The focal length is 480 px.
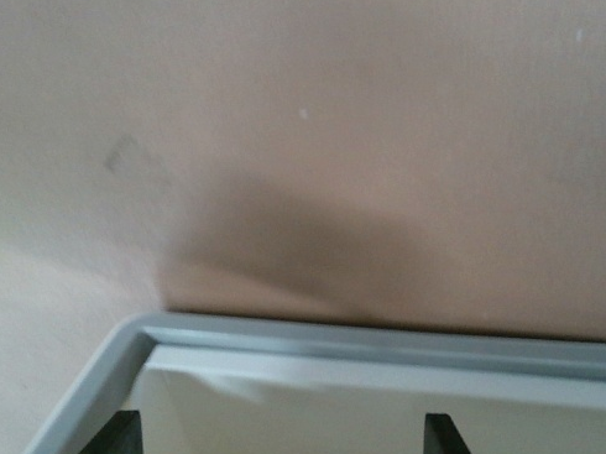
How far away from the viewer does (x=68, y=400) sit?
182 millimetres

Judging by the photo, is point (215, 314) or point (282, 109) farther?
point (215, 314)

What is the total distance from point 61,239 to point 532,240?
19.7 centimetres

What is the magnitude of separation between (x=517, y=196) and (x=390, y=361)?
0.08 meters

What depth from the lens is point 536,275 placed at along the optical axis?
17.4 cm

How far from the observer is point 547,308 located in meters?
0.18

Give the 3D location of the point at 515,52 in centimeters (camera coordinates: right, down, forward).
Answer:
(5.9, -4.9, 13.5)

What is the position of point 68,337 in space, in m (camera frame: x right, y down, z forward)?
(-0.128, 0.060, 0.259)

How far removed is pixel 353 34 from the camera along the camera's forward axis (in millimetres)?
142

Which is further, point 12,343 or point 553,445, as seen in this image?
point 12,343

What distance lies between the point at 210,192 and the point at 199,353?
7.3 centimetres

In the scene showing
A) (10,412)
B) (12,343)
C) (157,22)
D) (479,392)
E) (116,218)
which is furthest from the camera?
(10,412)

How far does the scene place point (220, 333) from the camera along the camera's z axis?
0.21m

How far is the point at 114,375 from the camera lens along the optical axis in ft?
0.64

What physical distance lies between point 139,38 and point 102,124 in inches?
1.47

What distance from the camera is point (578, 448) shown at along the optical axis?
0.19m

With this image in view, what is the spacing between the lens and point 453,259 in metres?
0.18

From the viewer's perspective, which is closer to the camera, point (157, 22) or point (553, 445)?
point (157, 22)

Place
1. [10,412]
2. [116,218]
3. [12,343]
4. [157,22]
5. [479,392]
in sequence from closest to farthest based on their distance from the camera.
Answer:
[157,22] → [479,392] → [116,218] → [12,343] → [10,412]

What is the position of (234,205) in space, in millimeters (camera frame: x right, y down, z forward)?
(-26, -8, 186)

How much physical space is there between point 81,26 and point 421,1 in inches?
4.22

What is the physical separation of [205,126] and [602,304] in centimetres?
15.9

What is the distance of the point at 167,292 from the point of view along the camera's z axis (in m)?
0.22
